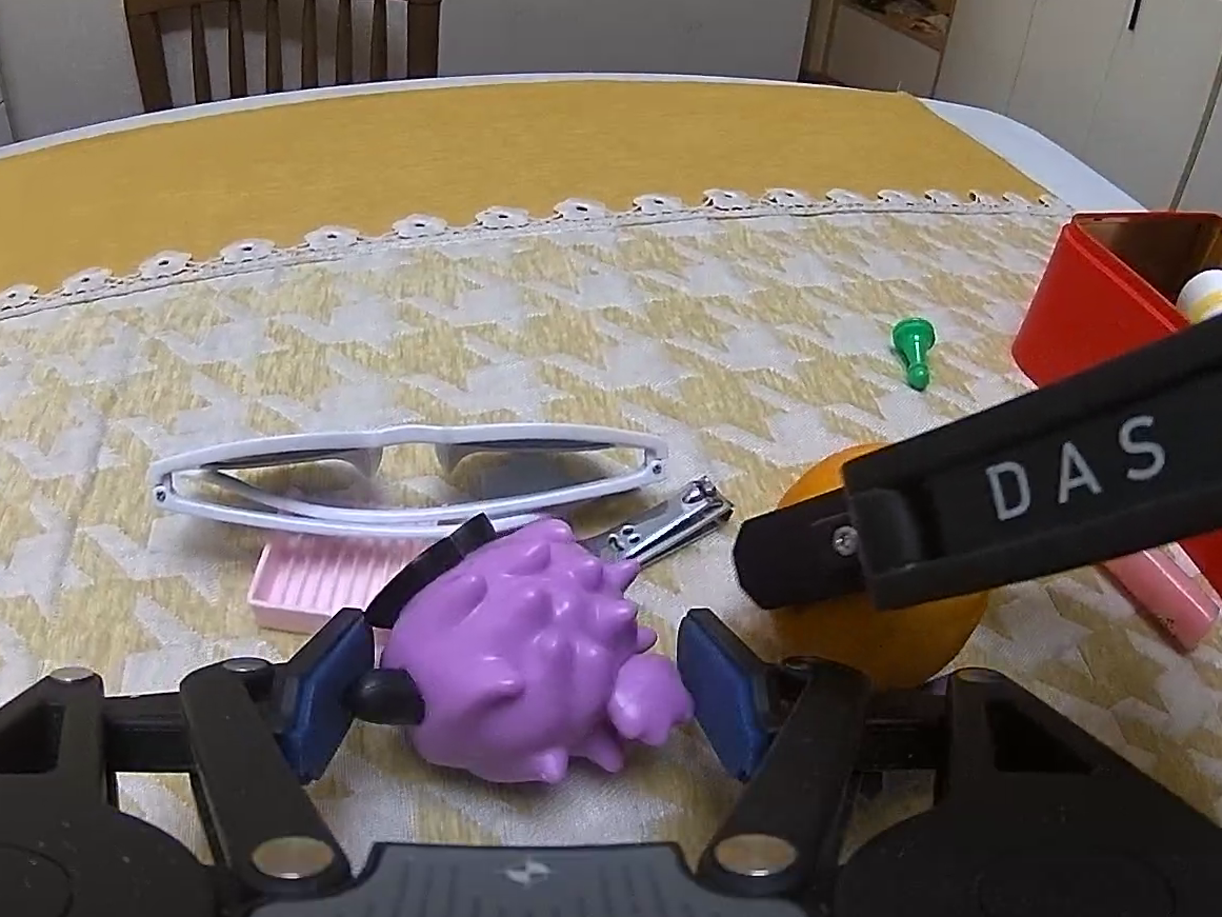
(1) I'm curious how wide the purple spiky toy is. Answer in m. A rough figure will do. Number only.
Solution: 0.04
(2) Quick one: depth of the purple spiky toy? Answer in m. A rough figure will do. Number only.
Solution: 0.12
